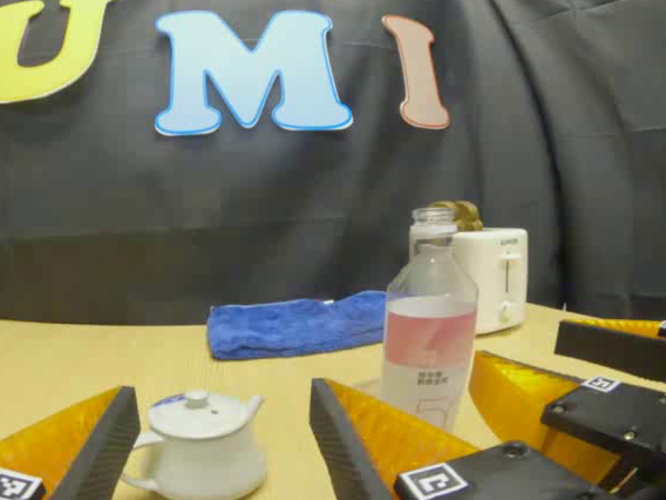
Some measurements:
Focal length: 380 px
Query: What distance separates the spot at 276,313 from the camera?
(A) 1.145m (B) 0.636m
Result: (B)
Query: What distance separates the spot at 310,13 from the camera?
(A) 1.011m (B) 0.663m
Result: (B)
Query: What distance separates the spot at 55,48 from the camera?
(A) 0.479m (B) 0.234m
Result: (A)
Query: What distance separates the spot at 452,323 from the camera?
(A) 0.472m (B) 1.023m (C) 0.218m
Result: (C)
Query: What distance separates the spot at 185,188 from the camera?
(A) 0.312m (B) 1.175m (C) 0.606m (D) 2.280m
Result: (C)
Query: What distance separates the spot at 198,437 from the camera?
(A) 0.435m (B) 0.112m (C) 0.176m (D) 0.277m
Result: (C)
